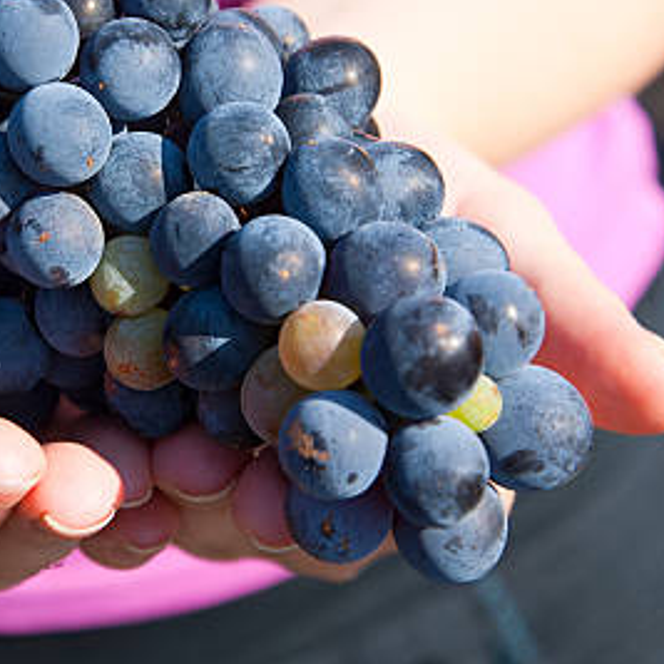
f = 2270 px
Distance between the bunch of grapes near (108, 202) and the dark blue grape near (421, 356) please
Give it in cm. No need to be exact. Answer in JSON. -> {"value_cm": 5}
